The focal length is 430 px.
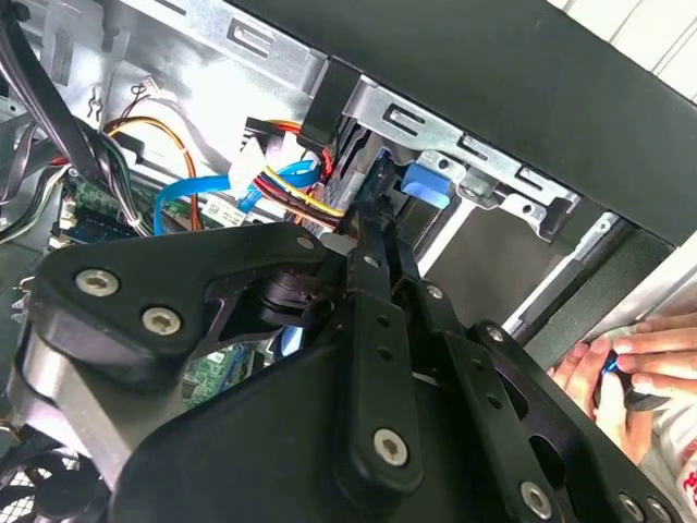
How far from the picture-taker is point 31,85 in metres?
0.152

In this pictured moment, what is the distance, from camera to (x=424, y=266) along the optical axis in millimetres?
168

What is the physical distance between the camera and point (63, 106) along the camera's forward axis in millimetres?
162

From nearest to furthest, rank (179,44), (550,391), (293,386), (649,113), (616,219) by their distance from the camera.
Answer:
(293,386), (550,391), (649,113), (616,219), (179,44)

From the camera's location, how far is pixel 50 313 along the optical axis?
6.3 cm

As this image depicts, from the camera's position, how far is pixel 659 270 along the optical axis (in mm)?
368

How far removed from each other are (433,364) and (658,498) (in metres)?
0.048

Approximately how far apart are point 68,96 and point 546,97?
0.229 metres

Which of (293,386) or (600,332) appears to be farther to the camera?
(600,332)

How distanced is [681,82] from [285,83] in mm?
297

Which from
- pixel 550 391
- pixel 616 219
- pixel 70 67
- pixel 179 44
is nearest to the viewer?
pixel 550 391

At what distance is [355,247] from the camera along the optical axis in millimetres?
124

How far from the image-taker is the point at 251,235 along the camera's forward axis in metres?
0.102

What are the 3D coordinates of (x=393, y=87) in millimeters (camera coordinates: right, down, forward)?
(13, -46, 116)

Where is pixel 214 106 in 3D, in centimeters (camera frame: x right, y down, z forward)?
(-8.7, -10.0, 28.2)

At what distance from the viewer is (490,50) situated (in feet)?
0.367

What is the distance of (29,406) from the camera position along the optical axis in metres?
0.073

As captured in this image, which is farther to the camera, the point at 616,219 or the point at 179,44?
the point at 179,44

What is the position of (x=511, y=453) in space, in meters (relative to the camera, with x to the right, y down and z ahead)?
(0.027, 0.032, 0.071)

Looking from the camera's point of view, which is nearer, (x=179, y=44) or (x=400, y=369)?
(x=400, y=369)

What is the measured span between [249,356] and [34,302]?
296 millimetres

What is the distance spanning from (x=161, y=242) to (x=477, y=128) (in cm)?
8.9

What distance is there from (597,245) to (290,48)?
0.120 meters
